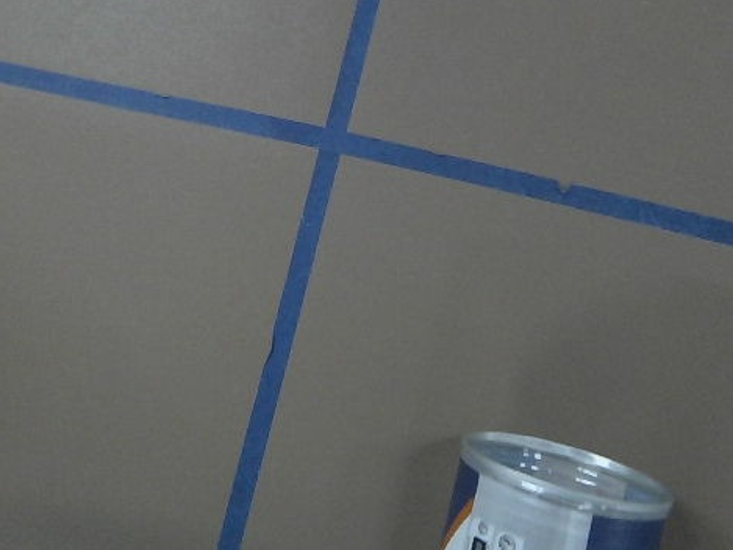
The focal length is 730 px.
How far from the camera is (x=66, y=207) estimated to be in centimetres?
34.0

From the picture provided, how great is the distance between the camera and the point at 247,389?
1.065 ft

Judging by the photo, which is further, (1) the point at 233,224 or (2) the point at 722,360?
(1) the point at 233,224

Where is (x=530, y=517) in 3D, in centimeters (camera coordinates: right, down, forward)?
(5.4, 8.1, 24.3)

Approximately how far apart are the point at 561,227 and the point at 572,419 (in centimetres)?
8.1

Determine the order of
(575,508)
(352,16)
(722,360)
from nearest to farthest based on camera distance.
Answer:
(575,508), (722,360), (352,16)

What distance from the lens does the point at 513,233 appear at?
1.017ft

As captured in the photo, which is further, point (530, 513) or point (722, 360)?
point (722, 360)

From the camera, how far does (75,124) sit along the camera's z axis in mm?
340

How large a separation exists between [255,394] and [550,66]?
19.3 centimetres

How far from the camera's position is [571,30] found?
0.309 metres

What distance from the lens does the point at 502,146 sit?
0.312m

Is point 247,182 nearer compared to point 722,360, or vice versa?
point 722,360

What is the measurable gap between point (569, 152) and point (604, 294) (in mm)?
62

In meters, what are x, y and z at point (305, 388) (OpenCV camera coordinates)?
(-0.027, 0.050, 0.321)

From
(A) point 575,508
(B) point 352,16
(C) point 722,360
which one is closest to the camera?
(A) point 575,508

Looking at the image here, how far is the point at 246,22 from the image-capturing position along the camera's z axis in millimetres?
330

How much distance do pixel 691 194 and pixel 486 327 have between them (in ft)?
0.336

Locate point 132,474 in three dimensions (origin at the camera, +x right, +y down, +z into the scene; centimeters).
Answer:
(-10.5, 8.9, 33.1)

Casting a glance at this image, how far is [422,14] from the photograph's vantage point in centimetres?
31.9

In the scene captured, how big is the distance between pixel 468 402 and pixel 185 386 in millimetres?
126

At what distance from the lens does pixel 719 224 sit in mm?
298

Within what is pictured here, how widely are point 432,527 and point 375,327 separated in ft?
0.287
